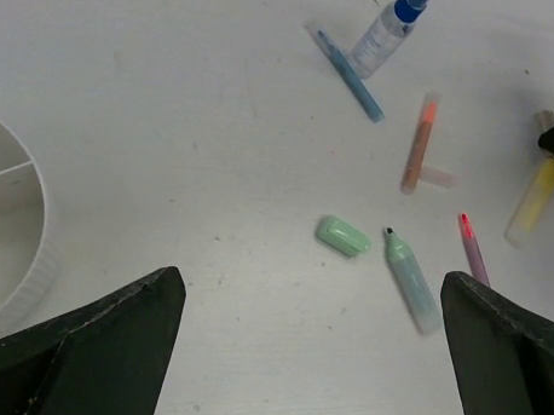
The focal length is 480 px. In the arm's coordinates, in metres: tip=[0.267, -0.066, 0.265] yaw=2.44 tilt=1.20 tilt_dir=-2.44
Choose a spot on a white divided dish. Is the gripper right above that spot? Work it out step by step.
White divided dish: pixel (1, 217)
Going straight down, the gripper lands at: (198, 330)
Gap right in the picture ≈ -0.138 m
Gap up in the picture ≈ 0.068 m
Picture right, in the arm's axes = (cos(yaw), sin(yaw)) = (cos(2.44), sin(2.44)) = (-0.764, 0.645)
Picture up, in the arm's axes = (-sin(yaw), cos(yaw)) = (-0.645, -0.764)
Move = gap right * picture right + gap up * picture up = -0.138 * (-0.764, 0.645) + 0.068 * (-0.645, -0.764) = (0.062, -0.141) m
Target = tip + move = (0.267, -0.066) + (0.062, -0.141) = (0.329, -0.207) m
Length of the move = sqrt(0.062^2 + (-0.141)^2) = 0.154 m
Lined up (within 0.02 m)? 0.154 >= 0.02, so no
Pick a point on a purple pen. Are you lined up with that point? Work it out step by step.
Purple pen: pixel (469, 237)
Going straight down, the gripper lands at: (198, 330)
Gap right in the picture ≈ 0.258 m
Gap up in the picture ≈ 0.098 m
Picture right, in the arm's axes = (cos(yaw), sin(yaw)) = (cos(2.44), sin(2.44)) = (-0.764, 0.645)
Picture up, in the arm's axes = (-sin(yaw), cos(yaw)) = (-0.645, -0.764)
Move = gap right * picture right + gap up * picture up = 0.258 * (-0.764, 0.645) + 0.098 * (-0.645, -0.764) = (-0.260, 0.092) m
Target = tip + move = (0.267, -0.066) + (-0.260, 0.092) = (0.007, 0.026) m
Length of the move = sqrt((-0.260)^2 + 0.092^2) = 0.276 m
Lined up (within 0.02 m)? 0.276 >= 0.02, so no
